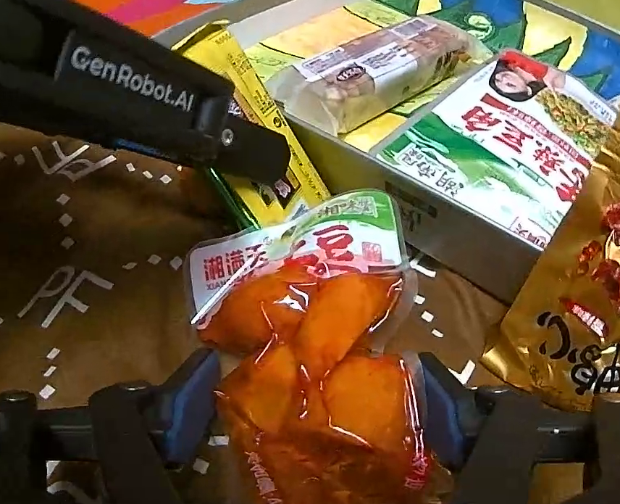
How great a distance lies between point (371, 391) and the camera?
12.2cm

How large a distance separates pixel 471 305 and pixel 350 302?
76 millimetres

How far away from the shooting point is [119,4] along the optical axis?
341 mm

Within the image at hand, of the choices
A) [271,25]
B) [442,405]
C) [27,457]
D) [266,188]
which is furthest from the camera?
[271,25]

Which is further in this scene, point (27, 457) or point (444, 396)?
point (444, 396)

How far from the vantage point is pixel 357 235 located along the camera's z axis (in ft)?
0.507

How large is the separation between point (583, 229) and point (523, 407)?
0.272 ft

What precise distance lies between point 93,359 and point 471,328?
0.126m

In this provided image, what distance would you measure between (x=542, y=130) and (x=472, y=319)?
0.105 m

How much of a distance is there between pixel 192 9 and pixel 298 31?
0.075 meters

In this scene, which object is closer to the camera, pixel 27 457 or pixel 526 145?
pixel 27 457

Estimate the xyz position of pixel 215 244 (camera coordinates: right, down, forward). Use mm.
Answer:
(-32, -2, 183)

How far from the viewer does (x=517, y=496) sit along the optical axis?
61 mm

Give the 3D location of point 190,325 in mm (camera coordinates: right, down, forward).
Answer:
(-37, 23, 165)

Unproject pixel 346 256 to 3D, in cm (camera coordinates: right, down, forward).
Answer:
(1.0, 0.1, 15.0)

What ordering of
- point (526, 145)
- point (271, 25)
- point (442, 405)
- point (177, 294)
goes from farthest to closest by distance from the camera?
point (271, 25) → point (526, 145) → point (177, 294) → point (442, 405)

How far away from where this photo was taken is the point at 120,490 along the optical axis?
0.205 ft

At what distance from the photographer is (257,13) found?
33.3 cm

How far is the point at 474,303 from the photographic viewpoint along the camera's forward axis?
0.195m

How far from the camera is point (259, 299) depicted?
0.466ft

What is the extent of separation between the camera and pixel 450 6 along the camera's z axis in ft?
1.250

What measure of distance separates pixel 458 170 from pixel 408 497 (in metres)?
0.140

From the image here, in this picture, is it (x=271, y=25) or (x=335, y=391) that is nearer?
(x=335, y=391)
